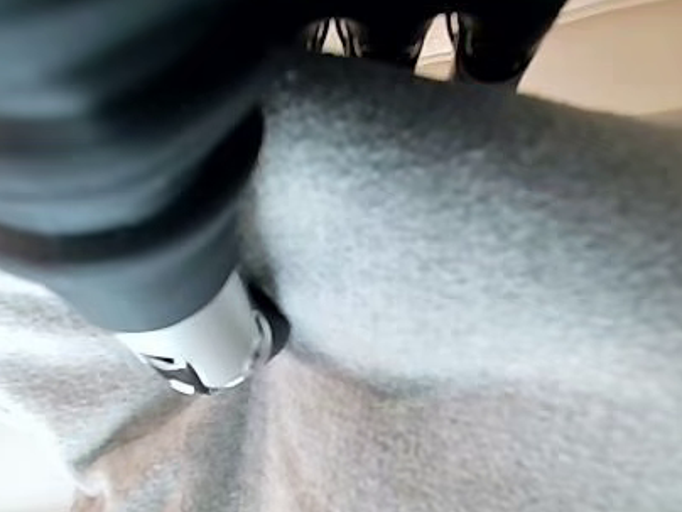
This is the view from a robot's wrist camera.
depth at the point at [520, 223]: 8.5cm
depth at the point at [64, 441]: 10.1cm
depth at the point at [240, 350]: 9.3cm
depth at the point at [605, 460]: 9.8cm
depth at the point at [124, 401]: 10.2cm
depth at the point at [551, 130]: 8.2cm
